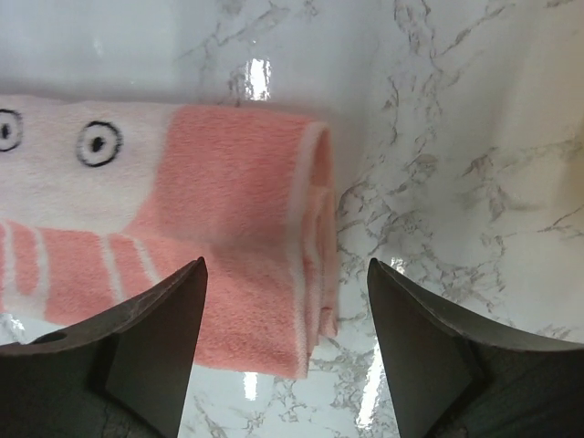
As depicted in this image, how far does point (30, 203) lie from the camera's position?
158 mm

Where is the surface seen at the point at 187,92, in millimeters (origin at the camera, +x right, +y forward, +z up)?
(-44, 152, 54)

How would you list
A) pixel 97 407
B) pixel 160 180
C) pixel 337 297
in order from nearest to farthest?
pixel 97 407
pixel 160 180
pixel 337 297

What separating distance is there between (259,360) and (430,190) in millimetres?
108

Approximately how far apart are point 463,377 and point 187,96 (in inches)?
5.59

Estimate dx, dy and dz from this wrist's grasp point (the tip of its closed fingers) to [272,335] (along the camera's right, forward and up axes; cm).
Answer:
(-0.6, 1.1, -3.1)

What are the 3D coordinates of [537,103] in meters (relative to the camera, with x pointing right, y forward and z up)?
(0.085, 0.121, 0.040)

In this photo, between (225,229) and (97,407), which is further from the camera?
(225,229)

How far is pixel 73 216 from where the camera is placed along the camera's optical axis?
15.6 centimetres

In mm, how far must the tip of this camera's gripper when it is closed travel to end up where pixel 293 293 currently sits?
10

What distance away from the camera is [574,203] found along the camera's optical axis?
0.13 m

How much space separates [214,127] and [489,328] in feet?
0.35

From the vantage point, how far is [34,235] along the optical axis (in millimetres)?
181

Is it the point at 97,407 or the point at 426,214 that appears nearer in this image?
the point at 97,407

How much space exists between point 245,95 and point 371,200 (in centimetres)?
6.8

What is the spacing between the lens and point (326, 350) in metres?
0.19

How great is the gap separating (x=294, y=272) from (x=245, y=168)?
45 mm

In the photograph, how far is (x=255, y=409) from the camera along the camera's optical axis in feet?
0.73

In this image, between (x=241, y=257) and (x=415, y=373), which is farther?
(x=241, y=257)

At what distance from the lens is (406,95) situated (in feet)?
0.43

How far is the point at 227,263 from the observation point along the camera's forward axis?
14.8cm

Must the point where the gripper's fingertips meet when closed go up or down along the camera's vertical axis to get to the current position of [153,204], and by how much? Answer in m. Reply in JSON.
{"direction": "up", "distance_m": 0.027}

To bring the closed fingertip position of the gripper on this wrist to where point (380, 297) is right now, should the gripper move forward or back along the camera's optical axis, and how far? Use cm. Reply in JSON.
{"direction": "back", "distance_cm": 1.8}

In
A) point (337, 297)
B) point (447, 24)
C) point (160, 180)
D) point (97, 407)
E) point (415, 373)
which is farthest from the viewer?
point (337, 297)

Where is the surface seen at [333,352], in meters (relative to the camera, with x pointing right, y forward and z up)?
(0.023, 0.188, -0.070)

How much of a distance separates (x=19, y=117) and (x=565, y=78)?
214 millimetres

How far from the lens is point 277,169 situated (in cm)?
12.8
